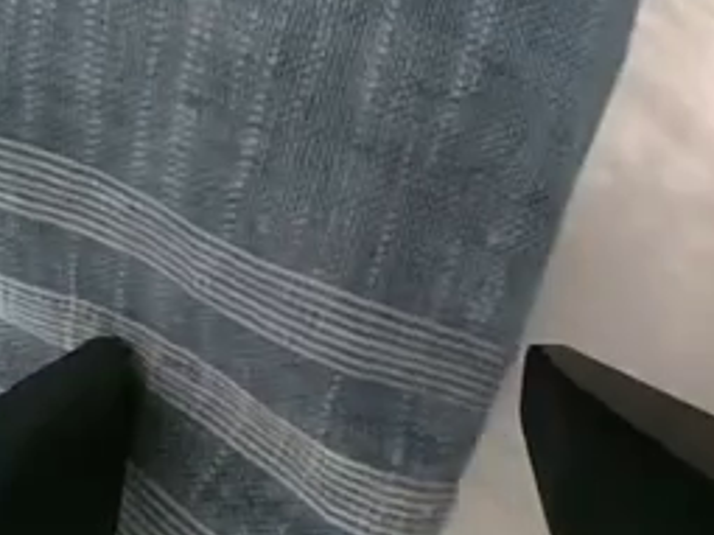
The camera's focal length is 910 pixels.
the point at (163,519) depth estimate: 4.2 inches
the point at (323,225) depth (from camera): 4.0 inches
distance the point at (323,225) to the point at (79,483): 1.5 inches
distance camera to the point at (228,77): 3.9 inches
sensor-to-point at (289,449) distance: 4.1 inches
the point at (79,483) camera depth: 3.5 inches
